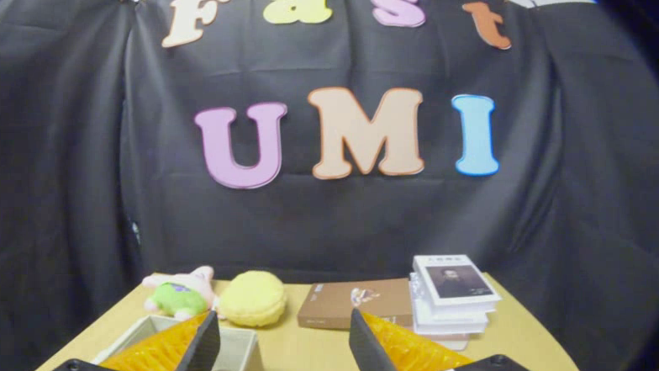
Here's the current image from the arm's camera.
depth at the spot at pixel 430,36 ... 79.4 centimetres
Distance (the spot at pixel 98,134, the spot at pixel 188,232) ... 53.3 centimetres
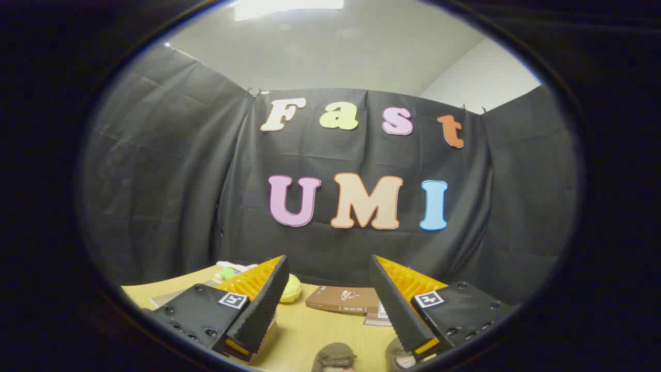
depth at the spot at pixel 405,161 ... 87.0 centimetres
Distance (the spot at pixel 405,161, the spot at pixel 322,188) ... 48.8 centimetres
